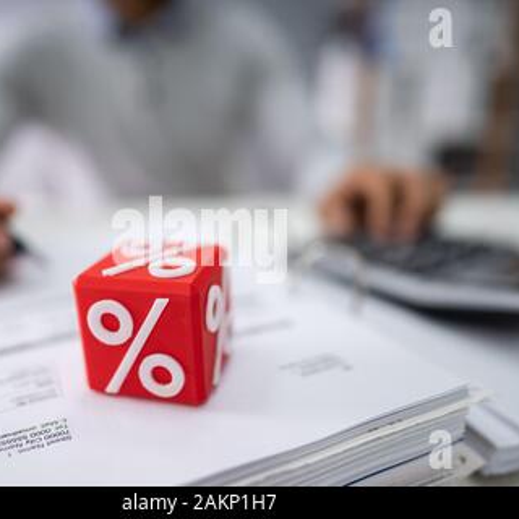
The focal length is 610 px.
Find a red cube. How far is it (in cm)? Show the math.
Pixel: (154, 323)
Opposite edges: (124, 394), (192, 247)
Size in the image = √((192 − 124)² + (394 − 247)²) = 162 px
True size ≈ 6.1 cm
Distance from the camera = focal length × true size / size in the image = 610 × 6.1 / 162 = 23.0 cm
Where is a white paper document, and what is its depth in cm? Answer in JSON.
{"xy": [80, 435], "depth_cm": 22.1}
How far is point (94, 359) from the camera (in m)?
0.240
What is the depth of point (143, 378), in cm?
23.6
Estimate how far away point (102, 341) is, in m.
0.236
